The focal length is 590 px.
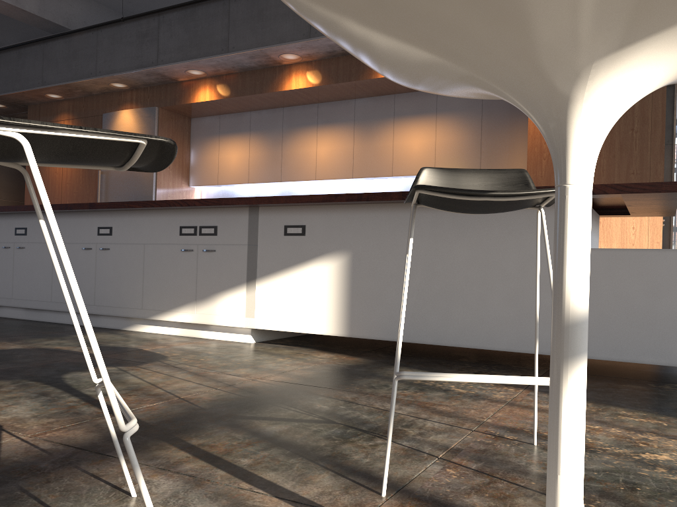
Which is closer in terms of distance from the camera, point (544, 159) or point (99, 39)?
point (544, 159)

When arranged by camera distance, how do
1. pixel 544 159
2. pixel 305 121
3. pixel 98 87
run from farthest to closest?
pixel 98 87, pixel 305 121, pixel 544 159

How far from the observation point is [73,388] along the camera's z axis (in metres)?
2.37

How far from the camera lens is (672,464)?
5.35ft

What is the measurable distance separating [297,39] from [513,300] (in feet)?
12.5

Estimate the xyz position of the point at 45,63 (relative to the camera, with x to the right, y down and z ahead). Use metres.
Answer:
(-4.02, -2.57, 7.42)

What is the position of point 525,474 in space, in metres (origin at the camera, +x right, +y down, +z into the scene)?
(0.42, 0.54, 1.51)

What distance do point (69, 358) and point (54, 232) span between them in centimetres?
254

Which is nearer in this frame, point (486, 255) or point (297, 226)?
point (486, 255)

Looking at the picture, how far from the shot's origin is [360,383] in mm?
2660

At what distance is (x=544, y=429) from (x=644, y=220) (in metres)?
3.34

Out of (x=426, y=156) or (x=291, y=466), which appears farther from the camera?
(x=426, y=156)

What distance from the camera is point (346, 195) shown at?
3423mm

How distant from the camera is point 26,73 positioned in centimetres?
759

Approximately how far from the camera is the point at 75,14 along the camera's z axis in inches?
296

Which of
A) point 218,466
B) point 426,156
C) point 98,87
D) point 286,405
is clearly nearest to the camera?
point 218,466

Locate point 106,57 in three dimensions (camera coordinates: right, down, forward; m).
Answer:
(-3.04, -2.47, 6.92)

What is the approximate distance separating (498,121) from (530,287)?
322cm

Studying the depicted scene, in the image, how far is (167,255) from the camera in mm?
4211

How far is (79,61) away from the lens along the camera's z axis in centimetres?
713

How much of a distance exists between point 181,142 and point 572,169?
7.34 metres

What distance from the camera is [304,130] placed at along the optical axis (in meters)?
6.86

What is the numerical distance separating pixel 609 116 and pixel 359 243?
2725 mm
